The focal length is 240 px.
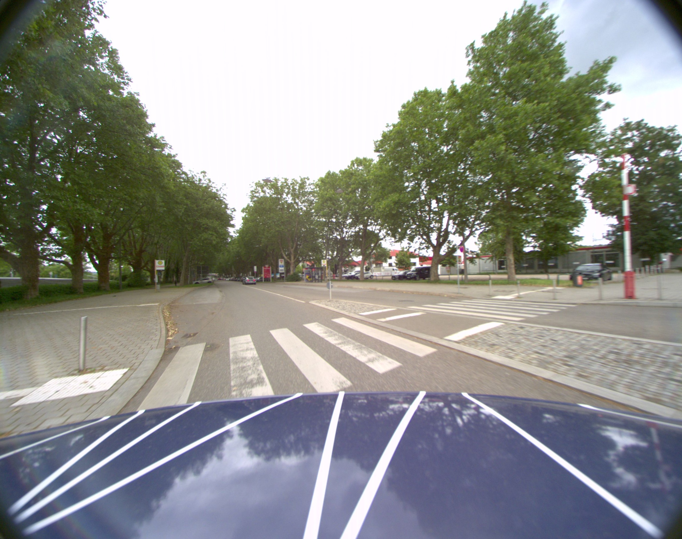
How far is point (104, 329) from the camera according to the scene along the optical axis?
7.54 metres

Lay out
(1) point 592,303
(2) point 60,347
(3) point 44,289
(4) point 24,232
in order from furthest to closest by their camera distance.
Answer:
(3) point 44,289
(4) point 24,232
(1) point 592,303
(2) point 60,347

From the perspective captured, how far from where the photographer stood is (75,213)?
523 inches

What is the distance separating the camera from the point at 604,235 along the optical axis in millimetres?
28776

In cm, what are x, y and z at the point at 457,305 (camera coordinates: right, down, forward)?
(592, 171, 1230)

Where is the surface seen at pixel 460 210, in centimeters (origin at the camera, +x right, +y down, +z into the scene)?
(1030, -537, 2088)

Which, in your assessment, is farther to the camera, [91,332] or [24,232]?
[24,232]

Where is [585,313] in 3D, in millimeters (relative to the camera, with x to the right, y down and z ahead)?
(9094, 1561, 8976)

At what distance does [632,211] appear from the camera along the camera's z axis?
81.1 feet

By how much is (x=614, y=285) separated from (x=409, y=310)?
17.9 meters

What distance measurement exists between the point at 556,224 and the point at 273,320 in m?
19.4

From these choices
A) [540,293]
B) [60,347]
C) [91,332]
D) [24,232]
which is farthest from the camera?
[24,232]

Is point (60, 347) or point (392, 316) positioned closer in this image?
point (60, 347)

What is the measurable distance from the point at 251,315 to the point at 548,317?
37.0ft

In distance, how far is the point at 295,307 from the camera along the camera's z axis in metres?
11.9

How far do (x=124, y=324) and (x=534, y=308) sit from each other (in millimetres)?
16492

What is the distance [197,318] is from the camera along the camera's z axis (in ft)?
33.7

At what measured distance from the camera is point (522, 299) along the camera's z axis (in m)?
13.2

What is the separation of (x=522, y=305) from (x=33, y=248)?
3065cm

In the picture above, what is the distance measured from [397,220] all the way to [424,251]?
5642mm

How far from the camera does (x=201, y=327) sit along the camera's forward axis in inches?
332

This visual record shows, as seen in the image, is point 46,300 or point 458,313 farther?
point 46,300

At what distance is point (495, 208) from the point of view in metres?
17.6
